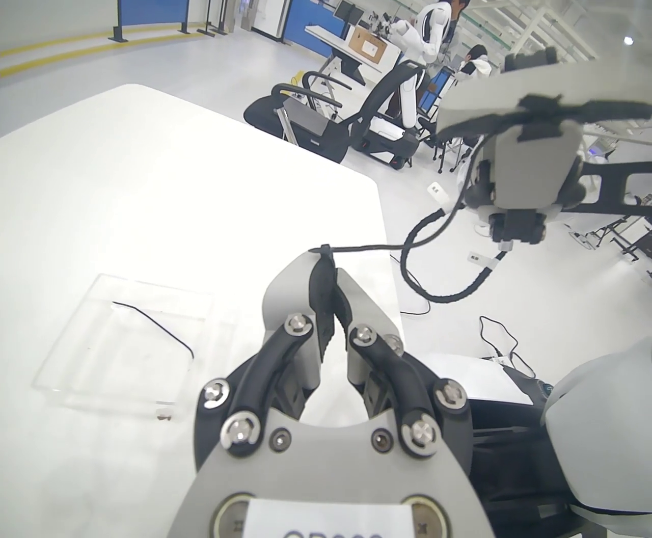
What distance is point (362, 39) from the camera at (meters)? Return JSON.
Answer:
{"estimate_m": 1.90}
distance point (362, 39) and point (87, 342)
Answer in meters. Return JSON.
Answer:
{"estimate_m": 2.64}
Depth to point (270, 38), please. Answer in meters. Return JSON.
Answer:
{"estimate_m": 3.84}
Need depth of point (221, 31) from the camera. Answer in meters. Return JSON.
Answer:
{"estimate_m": 3.32}
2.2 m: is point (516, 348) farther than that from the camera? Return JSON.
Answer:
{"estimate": false}
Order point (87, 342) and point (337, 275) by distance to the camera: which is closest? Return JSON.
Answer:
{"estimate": "point (337, 275)"}
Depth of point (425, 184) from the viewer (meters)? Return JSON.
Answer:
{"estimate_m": 2.62}
